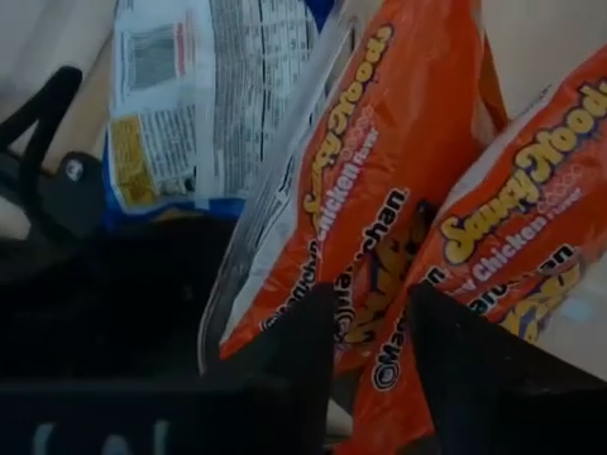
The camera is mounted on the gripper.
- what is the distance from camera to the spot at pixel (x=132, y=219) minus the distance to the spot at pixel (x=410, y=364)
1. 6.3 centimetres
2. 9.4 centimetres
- 2.
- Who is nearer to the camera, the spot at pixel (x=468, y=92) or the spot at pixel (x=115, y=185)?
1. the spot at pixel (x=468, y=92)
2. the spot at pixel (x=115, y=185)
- 1.
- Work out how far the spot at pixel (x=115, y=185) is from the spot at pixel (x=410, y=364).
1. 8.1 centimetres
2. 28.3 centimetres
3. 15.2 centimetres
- 3.
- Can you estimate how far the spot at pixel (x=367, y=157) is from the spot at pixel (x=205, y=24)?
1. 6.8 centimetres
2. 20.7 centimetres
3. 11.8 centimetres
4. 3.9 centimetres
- 3.
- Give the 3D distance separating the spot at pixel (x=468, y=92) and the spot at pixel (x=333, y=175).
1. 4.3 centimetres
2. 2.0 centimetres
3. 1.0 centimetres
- 1.
